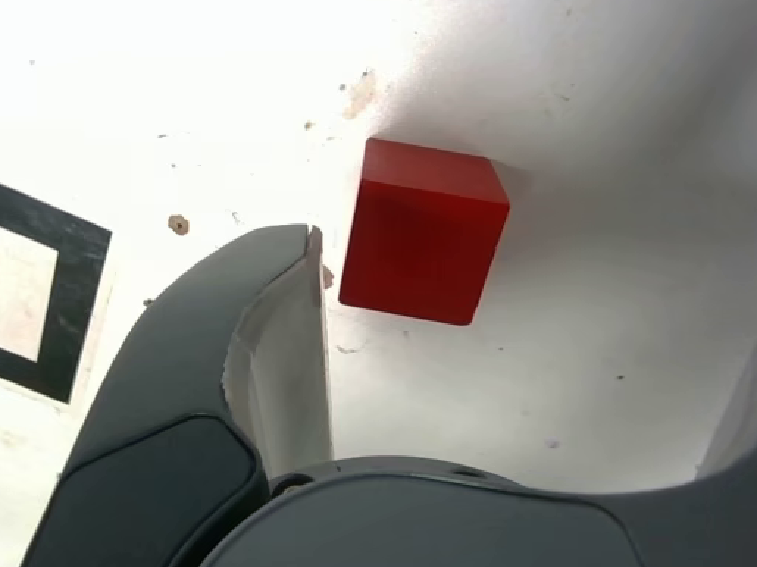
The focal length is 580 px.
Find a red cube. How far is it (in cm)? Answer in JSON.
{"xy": [422, 231], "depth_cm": 15.6}
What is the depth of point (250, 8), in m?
0.169
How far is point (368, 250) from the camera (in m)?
0.160
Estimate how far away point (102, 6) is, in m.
0.174
